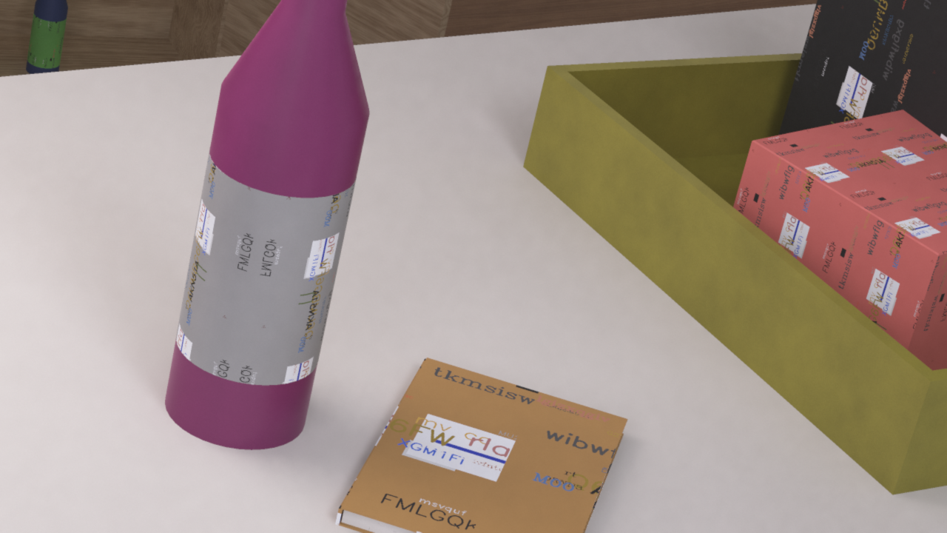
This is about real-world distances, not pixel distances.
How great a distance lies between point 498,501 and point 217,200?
8.42 inches

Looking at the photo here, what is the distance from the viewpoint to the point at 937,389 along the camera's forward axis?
4.720 ft

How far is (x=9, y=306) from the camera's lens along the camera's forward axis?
1.45m

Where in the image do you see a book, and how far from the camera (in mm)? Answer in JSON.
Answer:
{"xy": [482, 460], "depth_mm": 1386}

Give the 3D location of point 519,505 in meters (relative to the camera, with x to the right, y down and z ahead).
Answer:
(0.024, 0.124, 1.354)

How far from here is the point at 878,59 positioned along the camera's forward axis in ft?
5.65

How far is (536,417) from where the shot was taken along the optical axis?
1437mm

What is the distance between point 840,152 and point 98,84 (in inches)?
19.29

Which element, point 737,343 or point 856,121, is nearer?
point 737,343

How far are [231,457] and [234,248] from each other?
116 mm

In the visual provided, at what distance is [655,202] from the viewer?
5.347 feet

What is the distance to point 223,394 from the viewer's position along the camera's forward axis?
1351mm

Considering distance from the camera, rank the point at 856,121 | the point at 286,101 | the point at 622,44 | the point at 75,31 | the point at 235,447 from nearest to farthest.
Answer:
the point at 286,101 → the point at 235,447 → the point at 856,121 → the point at 622,44 → the point at 75,31

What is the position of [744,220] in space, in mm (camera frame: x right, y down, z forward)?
(163, -28, 1567)

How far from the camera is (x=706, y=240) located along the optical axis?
158.9cm

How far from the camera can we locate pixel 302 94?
4.201 ft

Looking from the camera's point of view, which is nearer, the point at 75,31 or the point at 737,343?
the point at 737,343

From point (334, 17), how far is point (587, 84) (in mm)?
470
